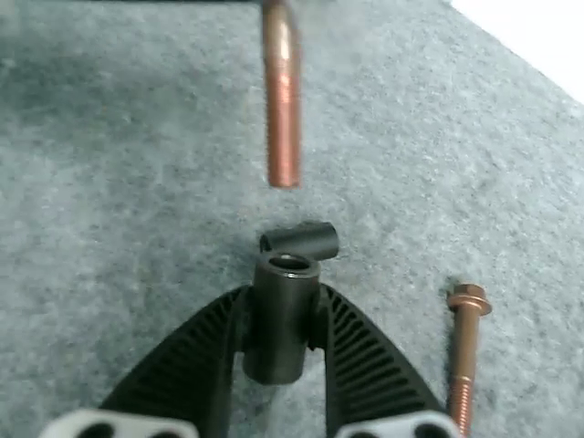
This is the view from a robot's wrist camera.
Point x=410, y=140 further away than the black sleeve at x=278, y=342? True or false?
true
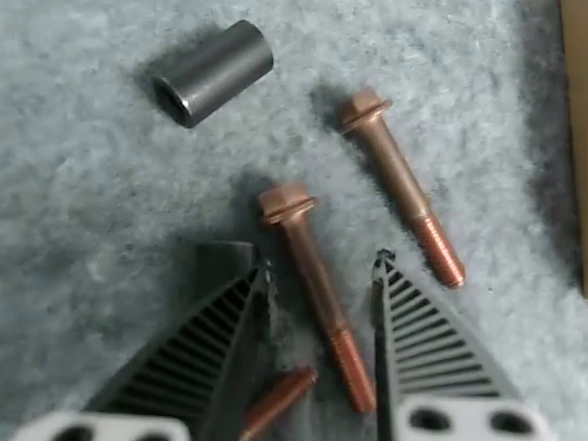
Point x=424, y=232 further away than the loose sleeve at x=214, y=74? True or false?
true
